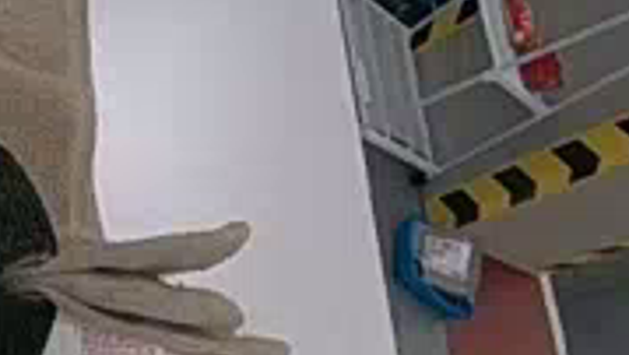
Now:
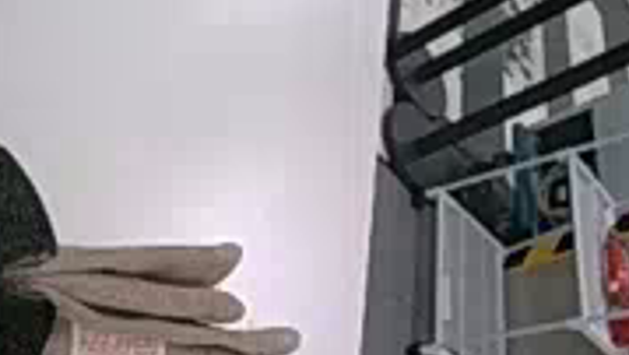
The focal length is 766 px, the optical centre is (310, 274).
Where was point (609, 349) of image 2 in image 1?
[524, 96]
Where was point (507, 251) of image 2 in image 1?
[411, 31]
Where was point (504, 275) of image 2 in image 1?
[412, 54]
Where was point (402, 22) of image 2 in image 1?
out of view
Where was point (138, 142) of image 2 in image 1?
out of view
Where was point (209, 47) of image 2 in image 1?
out of view
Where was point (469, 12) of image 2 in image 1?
out of view
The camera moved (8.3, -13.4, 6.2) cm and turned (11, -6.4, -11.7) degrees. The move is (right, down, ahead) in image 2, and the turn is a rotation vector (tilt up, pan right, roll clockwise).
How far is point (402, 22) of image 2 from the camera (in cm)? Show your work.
Same point in image 1: out of view, so can't triangulate
Estimated depth ≈ 252.2 cm
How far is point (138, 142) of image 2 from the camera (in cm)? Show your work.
Same point in image 1: out of view, so can't triangulate
Estimated depth ≈ 45.3 cm
